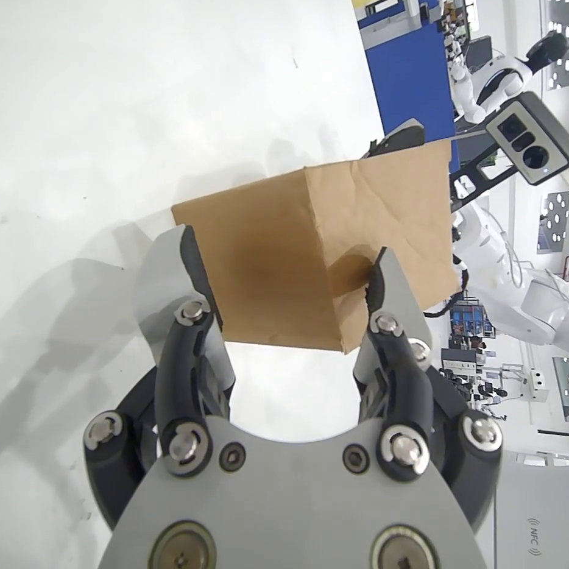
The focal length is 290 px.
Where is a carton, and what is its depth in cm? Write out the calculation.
Location: (303, 255)
Edges: (309, 167), (345, 353)
Apparent size = sqrt((345 - 309)**2 + (353 - 167)**2) = 189 px
Real size ~ 7.4 cm
Distance from the camera = focal length * real size / apparent size = 290 * 7.4 / 189 = 11.4 cm
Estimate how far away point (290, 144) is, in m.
0.261
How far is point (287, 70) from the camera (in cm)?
26.5
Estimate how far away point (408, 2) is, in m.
1.490
